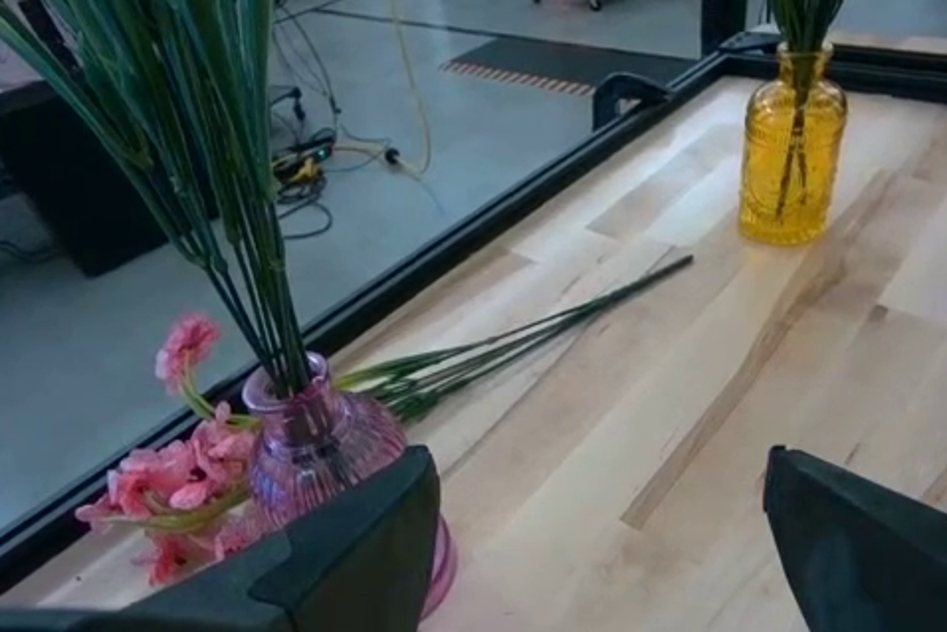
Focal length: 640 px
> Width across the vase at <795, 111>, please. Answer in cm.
Around 6.2 centimetres.
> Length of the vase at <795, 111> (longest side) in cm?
Around 12.5 centimetres.
